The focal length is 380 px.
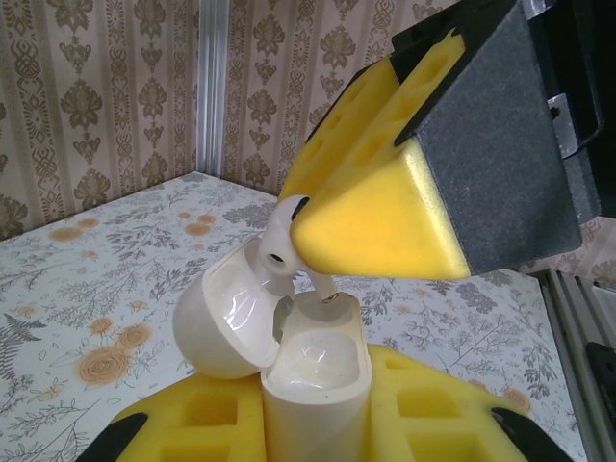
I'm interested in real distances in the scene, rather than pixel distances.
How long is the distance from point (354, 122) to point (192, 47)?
73.5 centimetres

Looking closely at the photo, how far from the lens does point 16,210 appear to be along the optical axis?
1.688 feet

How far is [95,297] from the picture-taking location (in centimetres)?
42.5

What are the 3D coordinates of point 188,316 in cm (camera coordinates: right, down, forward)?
(-2.1, 1.4, 6.4)

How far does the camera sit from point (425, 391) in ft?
0.225

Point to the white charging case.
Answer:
(313, 385)

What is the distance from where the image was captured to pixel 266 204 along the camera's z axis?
731 millimetres

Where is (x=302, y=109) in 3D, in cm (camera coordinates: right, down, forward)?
(-1.7, -24.3, 74.3)

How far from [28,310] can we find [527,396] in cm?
53.7

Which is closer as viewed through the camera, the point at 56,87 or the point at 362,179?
the point at 362,179

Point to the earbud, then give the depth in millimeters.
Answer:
[279, 241], 96 millimeters

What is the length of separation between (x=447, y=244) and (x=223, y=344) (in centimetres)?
4.9

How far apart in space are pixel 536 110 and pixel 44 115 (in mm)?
615

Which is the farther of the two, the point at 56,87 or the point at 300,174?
the point at 56,87

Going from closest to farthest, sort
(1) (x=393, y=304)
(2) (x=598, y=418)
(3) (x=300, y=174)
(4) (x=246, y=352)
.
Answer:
1. (4) (x=246, y=352)
2. (3) (x=300, y=174)
3. (2) (x=598, y=418)
4. (1) (x=393, y=304)

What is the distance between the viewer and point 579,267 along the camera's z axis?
65.0 cm

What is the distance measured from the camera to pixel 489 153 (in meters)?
0.077

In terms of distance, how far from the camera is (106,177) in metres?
0.637

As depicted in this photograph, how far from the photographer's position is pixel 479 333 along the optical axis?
47.5cm
